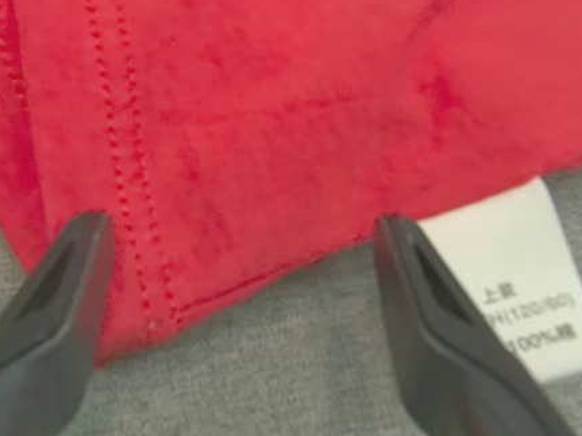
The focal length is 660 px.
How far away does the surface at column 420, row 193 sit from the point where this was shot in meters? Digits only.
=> 0.124
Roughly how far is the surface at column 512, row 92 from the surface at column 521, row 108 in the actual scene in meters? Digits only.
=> 0.004
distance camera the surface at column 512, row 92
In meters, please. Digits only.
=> 0.131
